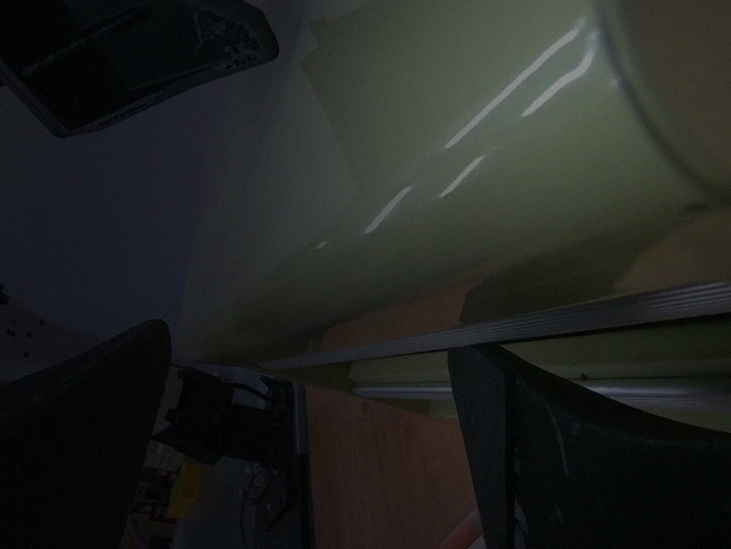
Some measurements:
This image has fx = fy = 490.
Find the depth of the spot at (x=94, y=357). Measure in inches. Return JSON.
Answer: {"value_in": 4.1}
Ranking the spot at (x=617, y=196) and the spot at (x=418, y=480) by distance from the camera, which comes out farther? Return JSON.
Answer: {"value": "spot at (x=418, y=480)"}
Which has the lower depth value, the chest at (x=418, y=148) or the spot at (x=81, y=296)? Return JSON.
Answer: {"value": "chest at (x=418, y=148)"}
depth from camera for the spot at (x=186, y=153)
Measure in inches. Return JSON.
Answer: {"value_in": 26.9}
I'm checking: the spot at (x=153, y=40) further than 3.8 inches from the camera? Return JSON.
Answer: {"value": true}
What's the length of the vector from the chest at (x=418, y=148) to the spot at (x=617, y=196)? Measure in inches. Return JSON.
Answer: {"value_in": 1.1}
